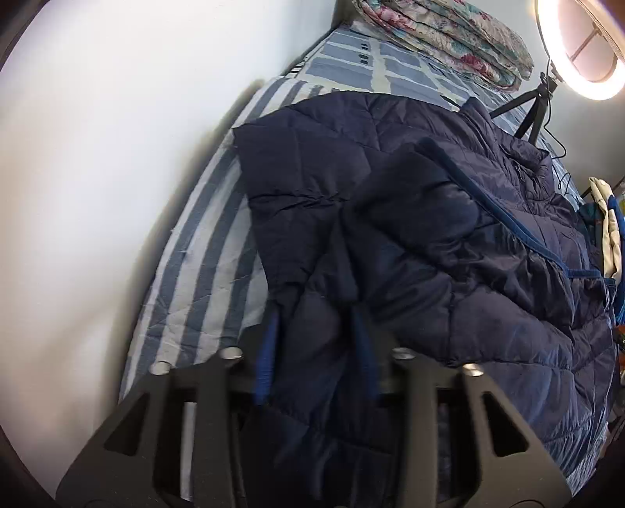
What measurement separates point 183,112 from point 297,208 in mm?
110

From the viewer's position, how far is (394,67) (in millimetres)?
366

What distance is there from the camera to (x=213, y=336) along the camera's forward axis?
0.125 metres

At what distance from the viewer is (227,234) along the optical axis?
153 mm

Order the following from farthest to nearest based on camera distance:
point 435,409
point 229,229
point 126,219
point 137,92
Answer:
point 229,229
point 126,219
point 137,92
point 435,409

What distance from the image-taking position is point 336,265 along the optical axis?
129mm

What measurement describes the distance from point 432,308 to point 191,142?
0.205 metres

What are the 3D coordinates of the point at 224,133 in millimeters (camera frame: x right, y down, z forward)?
(-86, -113, 207)

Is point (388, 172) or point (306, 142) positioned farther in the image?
point (306, 142)

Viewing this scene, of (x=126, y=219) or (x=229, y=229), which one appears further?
(x=229, y=229)

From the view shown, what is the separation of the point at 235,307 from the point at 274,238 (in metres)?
0.048

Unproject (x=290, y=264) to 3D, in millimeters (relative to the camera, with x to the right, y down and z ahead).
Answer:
(-12, 9, 137)

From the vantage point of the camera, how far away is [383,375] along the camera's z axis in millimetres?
67

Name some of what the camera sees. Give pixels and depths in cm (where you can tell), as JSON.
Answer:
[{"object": "floral folded quilt", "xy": [441, 35]}, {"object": "blue-and-white striped bed cover", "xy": [203, 250], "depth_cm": 14.6}]

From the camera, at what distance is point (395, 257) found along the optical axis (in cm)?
13.1

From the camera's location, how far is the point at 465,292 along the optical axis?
5.21 inches

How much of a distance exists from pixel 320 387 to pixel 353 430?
0.033 m

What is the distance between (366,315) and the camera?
0.106 metres
